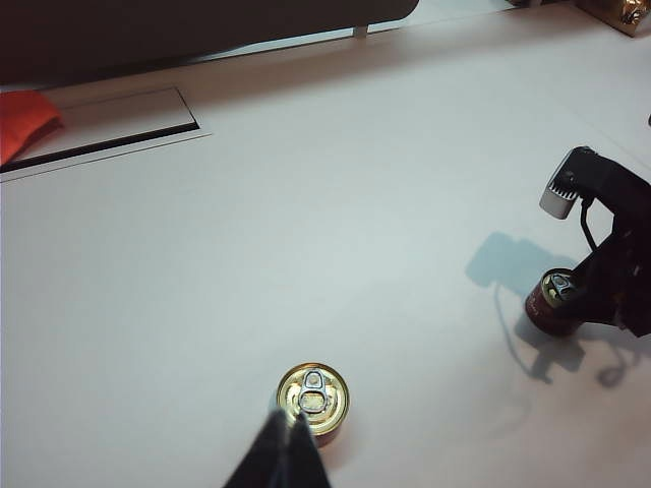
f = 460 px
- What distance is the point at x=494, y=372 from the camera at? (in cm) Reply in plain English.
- The distance between the lens and the point at x=494, y=372 is 41cm.
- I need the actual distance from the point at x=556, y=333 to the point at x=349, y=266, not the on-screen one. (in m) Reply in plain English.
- In the real scene, the point at x=556, y=333 and the point at x=349, y=266 are separated by 0.21m, point to point.
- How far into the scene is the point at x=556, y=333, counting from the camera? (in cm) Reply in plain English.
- The estimated depth of the point at x=556, y=333 from the camera is 44cm.
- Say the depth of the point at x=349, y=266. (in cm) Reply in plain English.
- The point at x=349, y=266 is at a depth of 46cm.
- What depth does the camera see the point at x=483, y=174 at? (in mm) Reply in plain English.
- The z-distance from the camera to the point at x=483, y=174 is 576mm.
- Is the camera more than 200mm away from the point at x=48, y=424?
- Yes.
